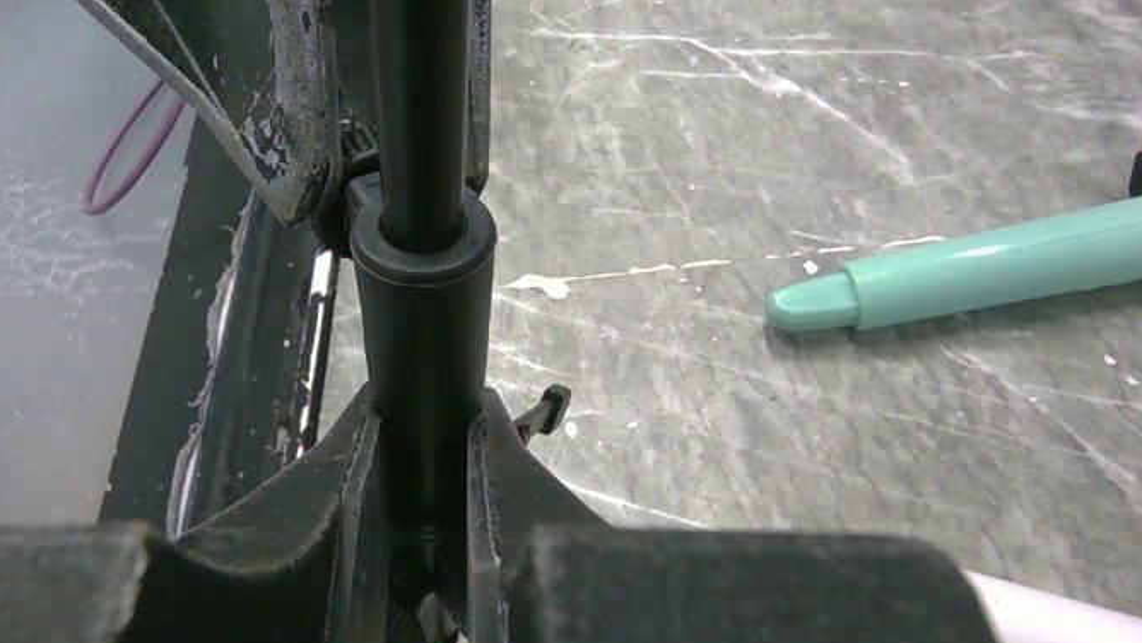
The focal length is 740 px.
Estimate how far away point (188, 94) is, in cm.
11.9
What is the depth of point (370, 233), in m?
0.094
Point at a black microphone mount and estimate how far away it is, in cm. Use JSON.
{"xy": [421, 288], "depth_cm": 9.2}
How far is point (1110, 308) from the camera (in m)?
0.318
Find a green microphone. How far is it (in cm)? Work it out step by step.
Location: (973, 279)
Endpoints: (965, 237), (982, 309)
Span in the image = √((982 - 965)² + (309 - 237)²) = 74 px
True span ≈ 3.2 cm
Depth = focal length · true span / span in the image = 740 · 3.2 / 74 = 32.0 cm
